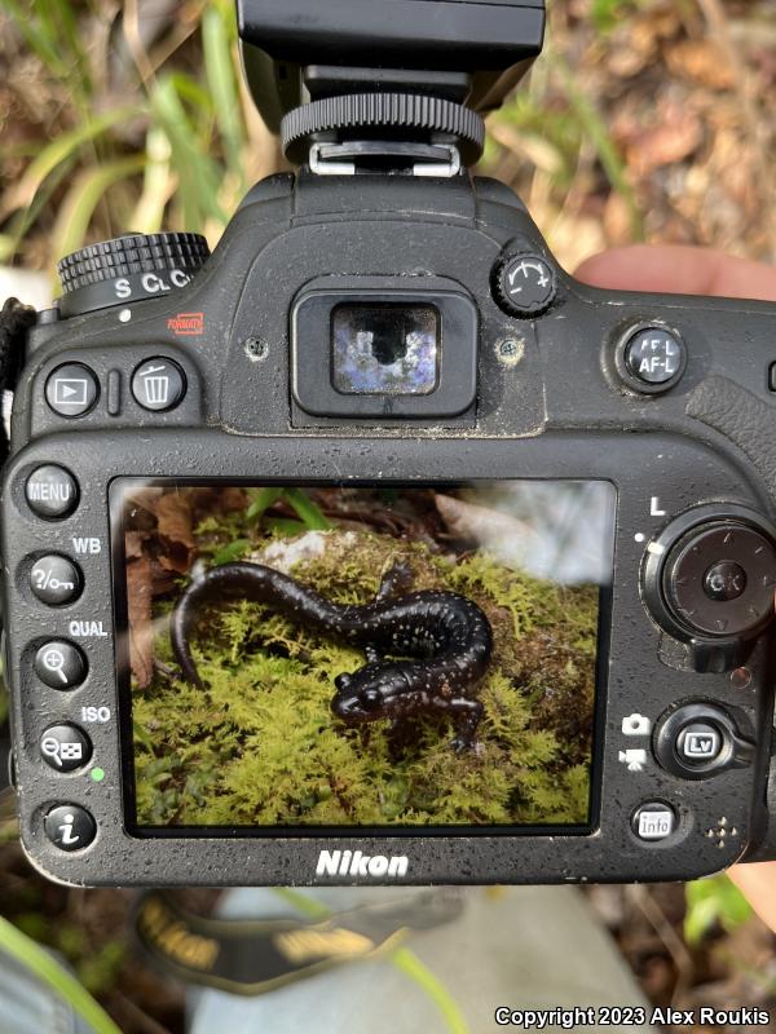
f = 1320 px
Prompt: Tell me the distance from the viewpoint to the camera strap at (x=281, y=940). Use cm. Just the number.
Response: 22.6

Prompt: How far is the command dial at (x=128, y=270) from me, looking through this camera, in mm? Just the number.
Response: 179

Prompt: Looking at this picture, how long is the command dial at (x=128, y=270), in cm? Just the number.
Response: 2.1

